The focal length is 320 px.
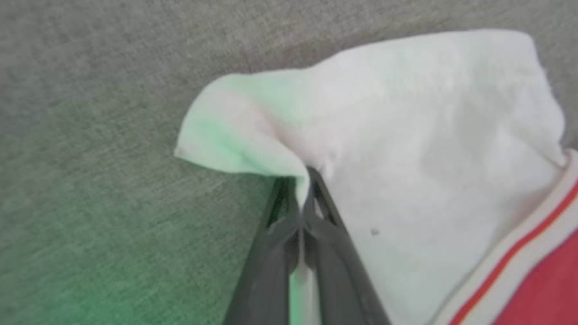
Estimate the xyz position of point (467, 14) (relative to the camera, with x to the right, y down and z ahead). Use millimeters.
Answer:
(76, -63, 125)

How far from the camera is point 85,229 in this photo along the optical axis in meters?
0.10

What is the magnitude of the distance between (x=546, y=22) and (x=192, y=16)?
0.511ft

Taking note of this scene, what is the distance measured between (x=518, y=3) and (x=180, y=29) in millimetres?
145

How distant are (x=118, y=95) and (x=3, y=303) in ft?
0.23

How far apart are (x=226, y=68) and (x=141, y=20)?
0.03 metres

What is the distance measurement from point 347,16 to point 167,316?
0.12 m

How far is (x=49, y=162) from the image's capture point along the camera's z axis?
97 millimetres

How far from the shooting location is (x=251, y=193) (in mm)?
108

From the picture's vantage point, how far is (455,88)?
11.2 centimetres

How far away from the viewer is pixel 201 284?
0.11m

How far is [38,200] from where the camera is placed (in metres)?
0.10

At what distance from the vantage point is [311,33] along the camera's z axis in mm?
112

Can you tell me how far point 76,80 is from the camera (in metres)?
0.10

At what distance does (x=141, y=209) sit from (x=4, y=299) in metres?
0.05

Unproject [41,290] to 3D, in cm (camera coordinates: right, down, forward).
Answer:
(-7.3, 3.8, 9.9)

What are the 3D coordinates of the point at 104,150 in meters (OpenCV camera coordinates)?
(-0.057, -0.004, 0.100)

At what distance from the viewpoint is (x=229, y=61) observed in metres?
0.11
